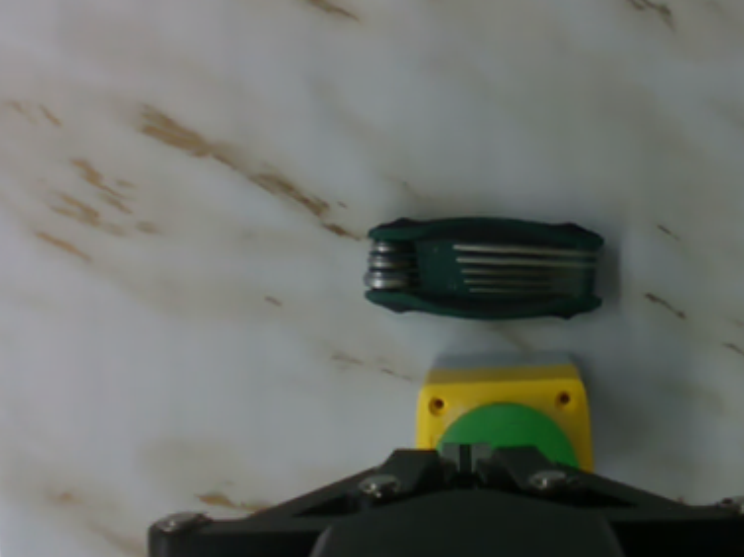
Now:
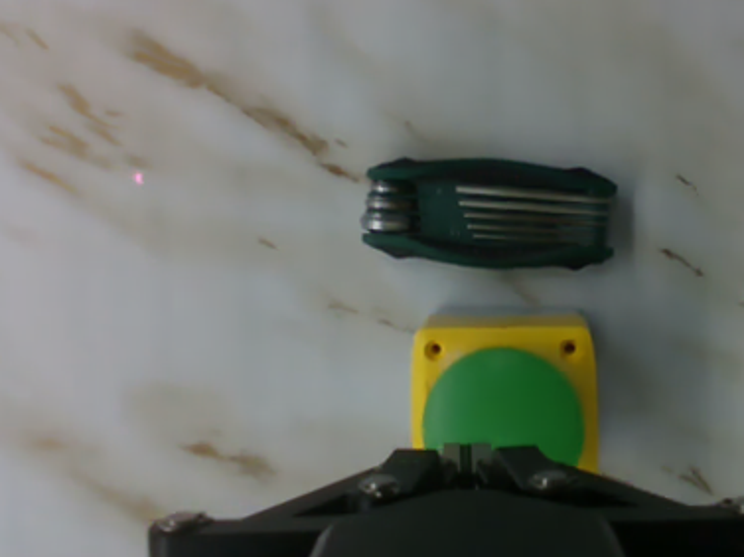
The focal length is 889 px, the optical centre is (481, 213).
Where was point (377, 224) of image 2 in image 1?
[379, 282]
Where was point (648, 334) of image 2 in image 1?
[636, 376]
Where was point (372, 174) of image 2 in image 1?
[373, 235]
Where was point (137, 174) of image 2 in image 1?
[148, 239]
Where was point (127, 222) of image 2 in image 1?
[138, 285]
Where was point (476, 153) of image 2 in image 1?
[470, 210]
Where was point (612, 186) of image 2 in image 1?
[599, 240]
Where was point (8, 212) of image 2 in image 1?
[23, 279]
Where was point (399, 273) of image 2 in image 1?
[400, 326]
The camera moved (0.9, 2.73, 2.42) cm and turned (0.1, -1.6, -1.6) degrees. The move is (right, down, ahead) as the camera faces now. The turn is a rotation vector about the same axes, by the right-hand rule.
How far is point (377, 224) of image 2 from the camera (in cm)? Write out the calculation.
Match in image 1: (379, 282)
Lens distortion: small
Without the rotation = (379, 282) rotated by (-0.1, 1.6, 1.6) degrees = (402, 281)
Parallax in y = 281 − 224 = 57 px
Pixels from centre = 281 − 213 = 68 px
Depth = (focal length × move down − pixels from centre × move ahead) ÷ parallax = (889 × 2.73 − 68 × 2.42) ÷ 57 = (2426.97 − 164.56) ÷ 57 = 2262.41 ÷ 57 = 39.7 cm
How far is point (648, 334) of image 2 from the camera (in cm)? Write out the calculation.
Match in image 1: (636, 376)
Lens distortion: small
Without the rotation = (636, 376) rotated by (-0.1, 1.6, 1.6) degrees = (657, 383)
Parallax in y = 383 − 334 = 49 px
Pixels from centre = 383 − 213 = 170 px
Depth = (focal length × move down − pixels from centre × move ahead) ÷ parallax = (889 × 2.73 − 170 × 2.42) ÷ 49 = (2426.97 − 411.4) ÷ 49 = 2015.57 ÷ 49 = 41.1 cm
